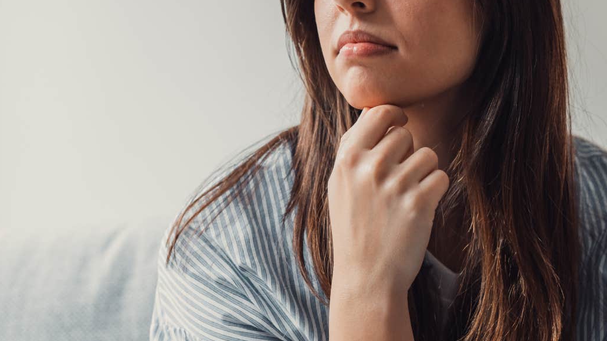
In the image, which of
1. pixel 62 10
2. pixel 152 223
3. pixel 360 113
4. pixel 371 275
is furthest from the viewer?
pixel 62 10

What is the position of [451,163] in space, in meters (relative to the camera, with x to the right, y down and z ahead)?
(0.14, -0.01, 0.94)

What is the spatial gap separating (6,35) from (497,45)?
2299 millimetres

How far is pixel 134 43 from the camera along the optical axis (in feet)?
9.54

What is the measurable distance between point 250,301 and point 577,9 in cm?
203

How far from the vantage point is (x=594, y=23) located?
2.79 meters

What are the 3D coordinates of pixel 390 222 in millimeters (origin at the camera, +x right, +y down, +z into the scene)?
(73, 43, 804)

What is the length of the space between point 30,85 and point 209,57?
1.80 ft

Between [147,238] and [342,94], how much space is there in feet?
1.32

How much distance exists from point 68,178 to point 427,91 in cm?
227

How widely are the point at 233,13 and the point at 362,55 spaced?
2091 mm

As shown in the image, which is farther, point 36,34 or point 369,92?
point 36,34

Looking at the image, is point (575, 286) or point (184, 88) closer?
point (575, 286)

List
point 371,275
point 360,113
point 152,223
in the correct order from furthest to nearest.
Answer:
1. point 152,223
2. point 360,113
3. point 371,275

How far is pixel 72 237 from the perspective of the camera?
4.13 ft

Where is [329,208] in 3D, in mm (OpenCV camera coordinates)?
(24, 35, 884)

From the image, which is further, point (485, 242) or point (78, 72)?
point (78, 72)

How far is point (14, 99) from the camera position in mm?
2962

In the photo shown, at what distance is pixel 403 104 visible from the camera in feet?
2.93

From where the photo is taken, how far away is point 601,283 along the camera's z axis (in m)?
0.92

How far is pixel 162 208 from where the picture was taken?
297 centimetres

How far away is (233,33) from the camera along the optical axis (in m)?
2.89

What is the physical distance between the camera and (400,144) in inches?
32.9
